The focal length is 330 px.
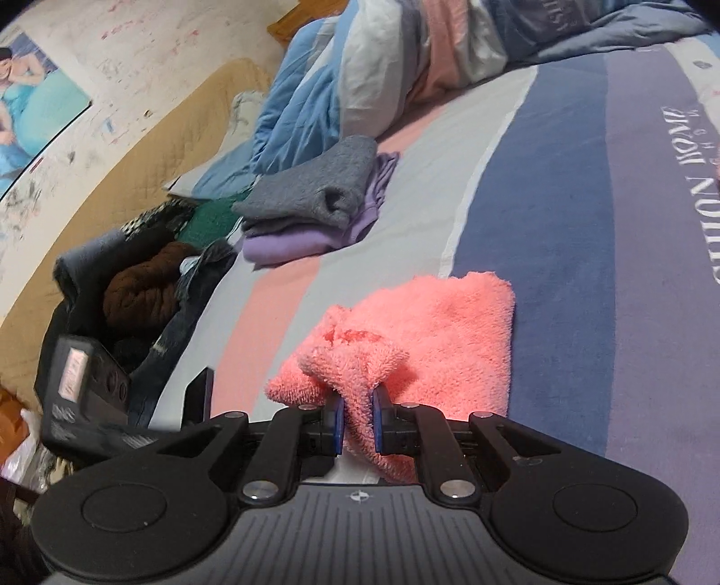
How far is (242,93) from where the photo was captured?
123.7 centimetres

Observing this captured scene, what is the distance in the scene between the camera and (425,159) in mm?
438

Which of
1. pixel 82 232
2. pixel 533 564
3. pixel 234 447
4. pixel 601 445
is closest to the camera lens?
pixel 533 564

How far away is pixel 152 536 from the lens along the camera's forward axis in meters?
0.038

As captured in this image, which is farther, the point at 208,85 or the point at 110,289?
the point at 208,85

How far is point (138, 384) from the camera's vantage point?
510 mm

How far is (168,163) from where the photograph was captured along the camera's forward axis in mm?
1114

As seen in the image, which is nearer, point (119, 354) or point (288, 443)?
point (288, 443)

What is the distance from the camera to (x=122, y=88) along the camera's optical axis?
106.1cm

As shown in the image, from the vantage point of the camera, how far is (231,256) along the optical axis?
0.663 meters

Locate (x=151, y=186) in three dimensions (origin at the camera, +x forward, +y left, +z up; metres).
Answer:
(1.062, 0.822, 0.495)

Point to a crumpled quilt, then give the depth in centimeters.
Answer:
(360, 67), 47.7 centimeters

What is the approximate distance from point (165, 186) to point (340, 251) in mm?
1048

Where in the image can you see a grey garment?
(311, 184)

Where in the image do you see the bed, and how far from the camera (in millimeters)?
[562,252], 223 millimeters

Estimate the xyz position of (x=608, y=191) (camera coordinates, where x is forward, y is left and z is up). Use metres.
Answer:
(0.218, -0.213, 0.105)

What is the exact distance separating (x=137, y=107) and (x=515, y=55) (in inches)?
64.81

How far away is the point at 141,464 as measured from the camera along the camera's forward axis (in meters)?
0.054

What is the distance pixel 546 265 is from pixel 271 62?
237.5 cm

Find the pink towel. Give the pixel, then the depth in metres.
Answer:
(431, 324), 0.183 metres

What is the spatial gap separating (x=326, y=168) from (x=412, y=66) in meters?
0.290
